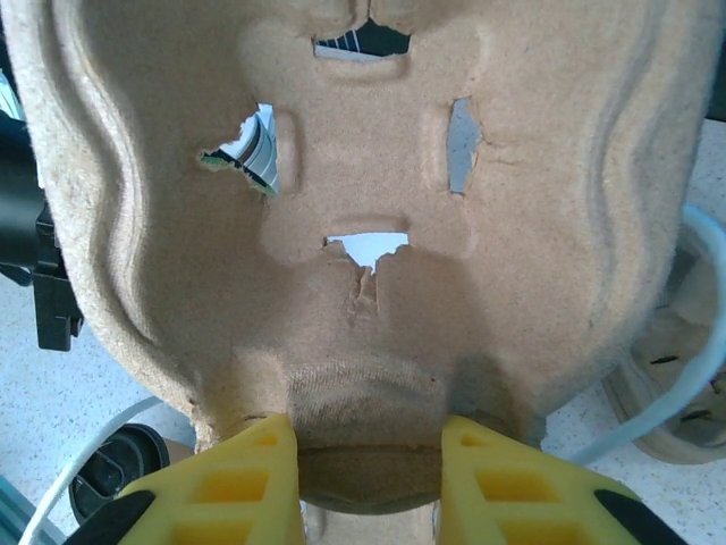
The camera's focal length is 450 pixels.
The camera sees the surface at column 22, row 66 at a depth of 2.5 inches.
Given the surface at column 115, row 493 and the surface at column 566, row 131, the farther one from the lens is the surface at column 115, row 493.
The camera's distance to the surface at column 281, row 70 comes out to 3.5 inches.
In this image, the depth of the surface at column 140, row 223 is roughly 2.9 inches.
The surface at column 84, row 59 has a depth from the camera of 2.4 inches.
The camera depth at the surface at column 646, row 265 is 2.9 inches.
